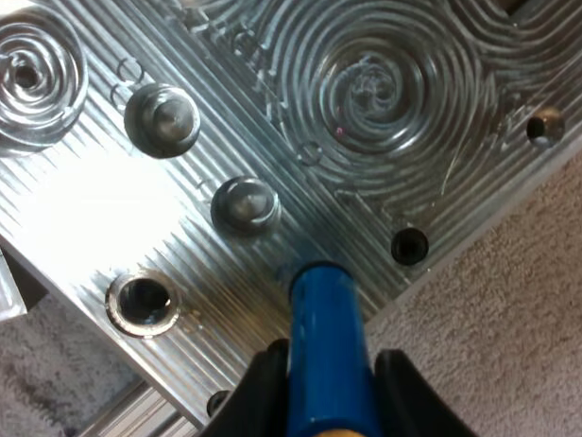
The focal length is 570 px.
Depth estimate for the spot at pixel (339, 209), please. Tell me briefly.
Its depth is about 15.3 centimeters.
What is the distance between the camera and the ribbed fixture @ (388, 96)? Tell me briefly.
Looks like 14.9 centimeters.
farther from camera: the blue cylinder @ (322, 313) or the spot at pixel (112, 143)? Tell me briefly.
The spot at pixel (112, 143) is more distant.
Tell me the distance from the viewpoint to the spot at pixel (231, 136). Tell me briefly.
The camera is 14.7 centimeters from the spot at pixel (231, 136).
Next: the spot at pixel (438, 349) or the spot at pixel (169, 386), which is closer to the camera? Tell me briefly.
The spot at pixel (169, 386) is in front.
